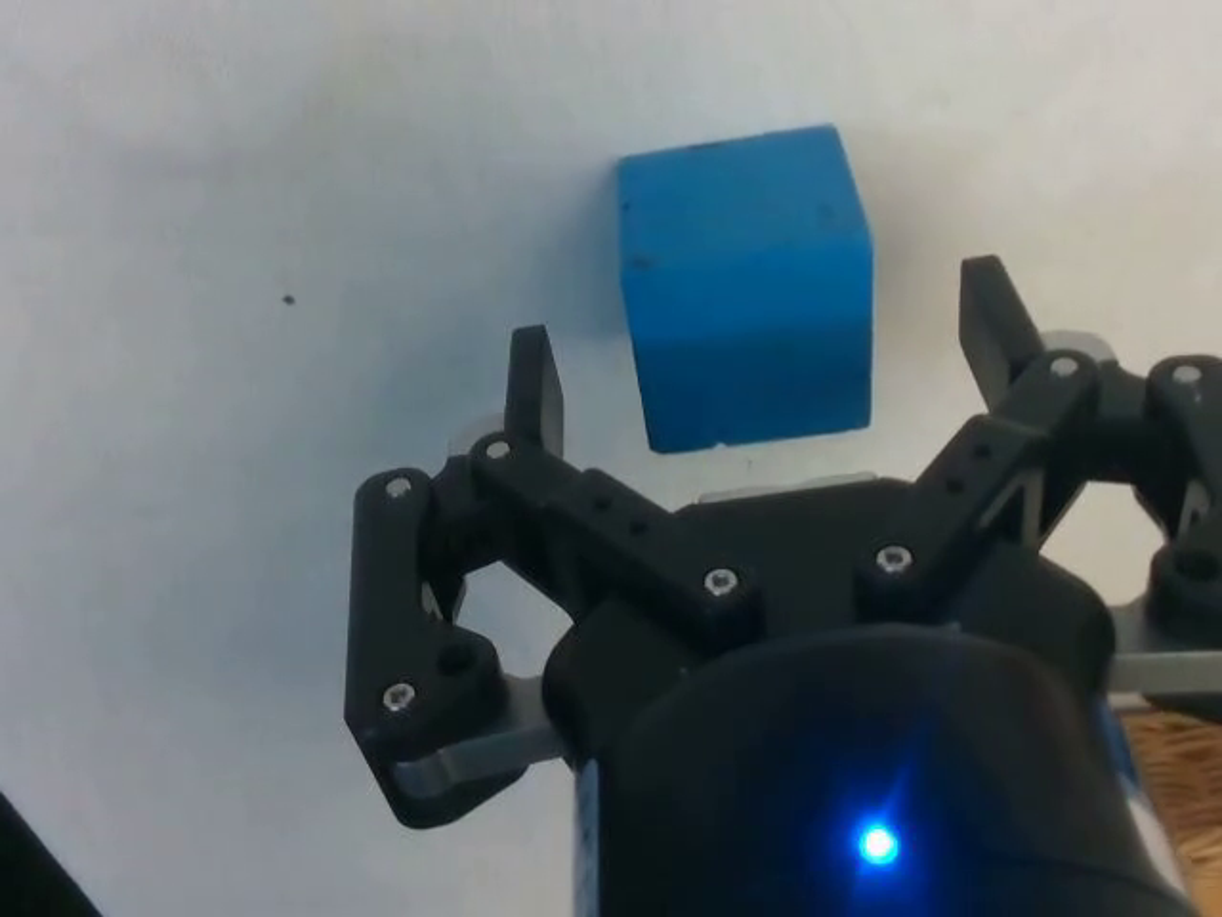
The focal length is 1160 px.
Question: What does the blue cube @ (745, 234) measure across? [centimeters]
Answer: The physical width of the blue cube @ (745, 234) comes out to 4.9cm.

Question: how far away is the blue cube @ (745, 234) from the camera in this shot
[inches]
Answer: The blue cube @ (745, 234) appears at a camera distance of 9.2in.

